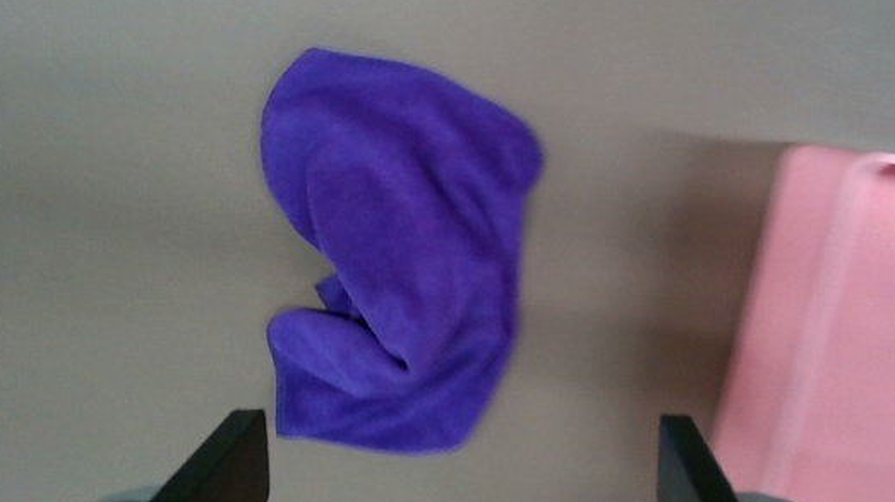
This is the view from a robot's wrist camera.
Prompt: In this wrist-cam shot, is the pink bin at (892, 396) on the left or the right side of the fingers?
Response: right

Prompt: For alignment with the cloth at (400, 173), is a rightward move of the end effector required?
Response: no

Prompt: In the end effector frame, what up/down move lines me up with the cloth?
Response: up 4.3 centimetres

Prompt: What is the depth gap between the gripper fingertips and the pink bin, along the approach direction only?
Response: 23.2 centimetres

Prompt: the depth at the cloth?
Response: 36.5 centimetres

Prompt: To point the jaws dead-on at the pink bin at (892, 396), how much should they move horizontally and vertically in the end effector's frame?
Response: right 24.8 centimetres, then down 9.9 centimetres

